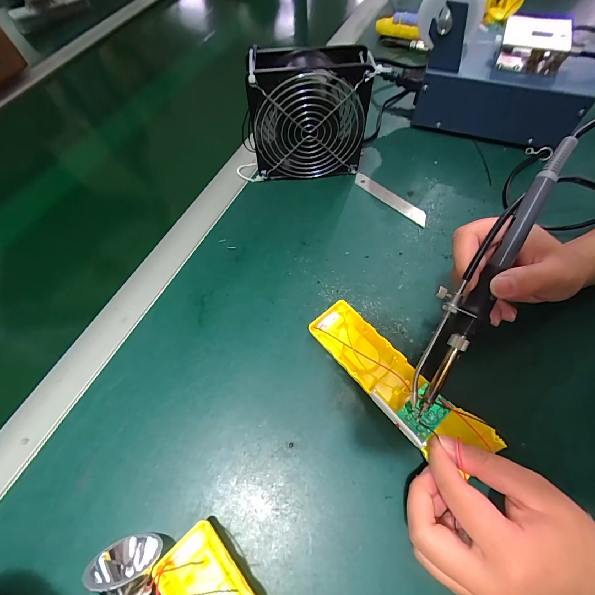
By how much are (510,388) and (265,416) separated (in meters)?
0.220

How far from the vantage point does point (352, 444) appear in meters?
0.255

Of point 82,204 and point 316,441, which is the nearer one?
point 316,441

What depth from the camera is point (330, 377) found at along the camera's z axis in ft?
0.927

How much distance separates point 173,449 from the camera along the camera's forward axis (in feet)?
0.847

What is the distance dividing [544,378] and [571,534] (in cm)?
14.0

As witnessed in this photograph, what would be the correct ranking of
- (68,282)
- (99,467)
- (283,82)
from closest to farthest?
(99,467)
(283,82)
(68,282)

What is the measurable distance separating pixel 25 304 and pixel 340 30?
112.4cm

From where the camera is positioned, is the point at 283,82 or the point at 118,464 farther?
the point at 283,82

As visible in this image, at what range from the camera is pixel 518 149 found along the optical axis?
1.292 ft

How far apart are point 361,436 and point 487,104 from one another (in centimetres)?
39.1

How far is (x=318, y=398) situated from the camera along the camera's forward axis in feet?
0.906

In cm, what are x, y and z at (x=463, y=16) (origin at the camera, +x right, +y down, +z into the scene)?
(16.0, -27.0, 30.9)

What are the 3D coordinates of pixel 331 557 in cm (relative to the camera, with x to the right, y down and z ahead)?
(2.4, 18.1, 22.3)

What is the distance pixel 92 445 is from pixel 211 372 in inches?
4.17

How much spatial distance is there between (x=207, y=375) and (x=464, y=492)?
21.0 centimetres

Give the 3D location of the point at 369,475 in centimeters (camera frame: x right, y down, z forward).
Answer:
(5.5, 13.6, 24.5)

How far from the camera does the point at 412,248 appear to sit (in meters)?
0.341

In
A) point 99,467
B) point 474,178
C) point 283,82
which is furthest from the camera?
point 474,178

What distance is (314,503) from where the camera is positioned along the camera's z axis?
239 mm

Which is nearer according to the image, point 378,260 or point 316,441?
point 316,441

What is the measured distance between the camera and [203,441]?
26.2 cm

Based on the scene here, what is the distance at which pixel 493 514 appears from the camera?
0.585 feet
